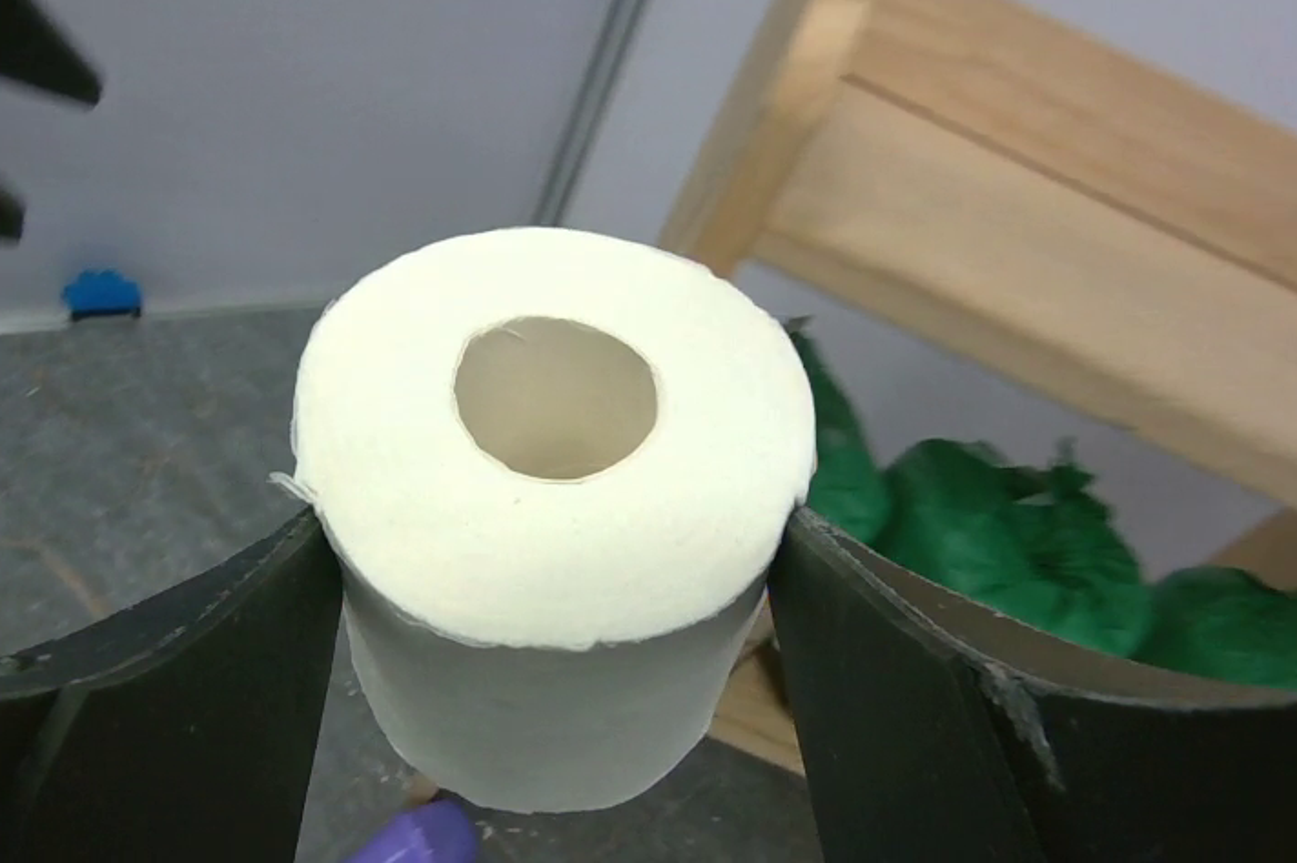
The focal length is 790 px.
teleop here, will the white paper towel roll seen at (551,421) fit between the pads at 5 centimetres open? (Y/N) N
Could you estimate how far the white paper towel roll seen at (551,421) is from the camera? 163 millimetres or so.
